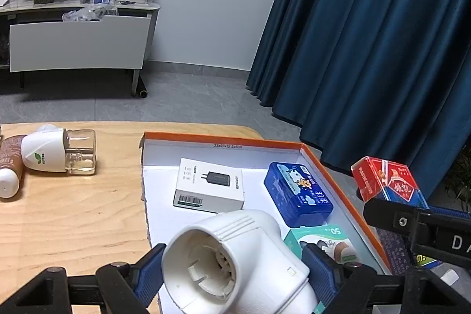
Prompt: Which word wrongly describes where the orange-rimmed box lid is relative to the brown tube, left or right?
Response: left

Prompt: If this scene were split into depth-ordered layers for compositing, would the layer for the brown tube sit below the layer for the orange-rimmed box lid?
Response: no

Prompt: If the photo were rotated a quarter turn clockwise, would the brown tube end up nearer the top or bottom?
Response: top

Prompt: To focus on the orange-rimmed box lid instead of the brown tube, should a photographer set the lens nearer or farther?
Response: farther

